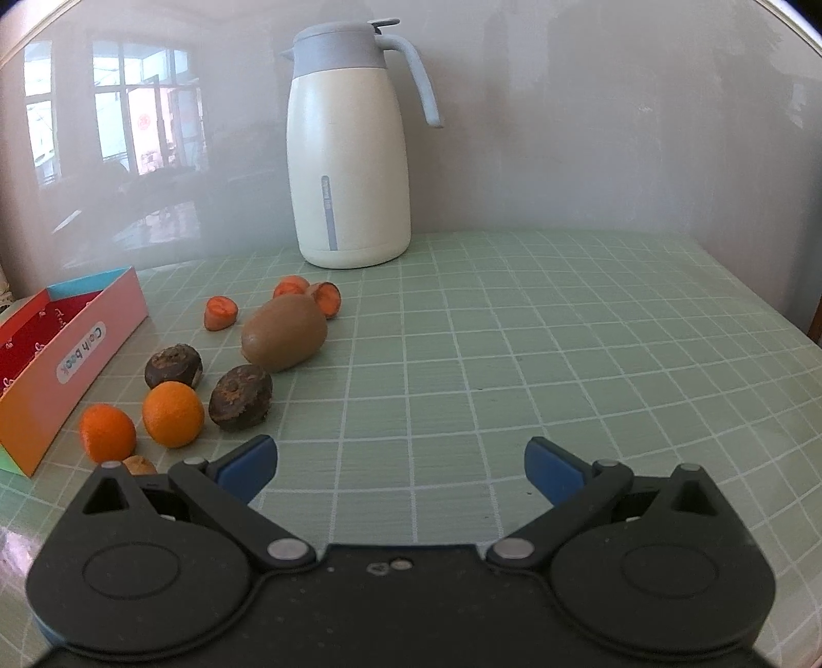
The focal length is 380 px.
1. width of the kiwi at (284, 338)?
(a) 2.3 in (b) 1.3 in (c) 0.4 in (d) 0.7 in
(a)
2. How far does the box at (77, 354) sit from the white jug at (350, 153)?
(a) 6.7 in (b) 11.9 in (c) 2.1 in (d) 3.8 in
(b)
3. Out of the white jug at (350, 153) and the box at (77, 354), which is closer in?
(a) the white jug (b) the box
(b)
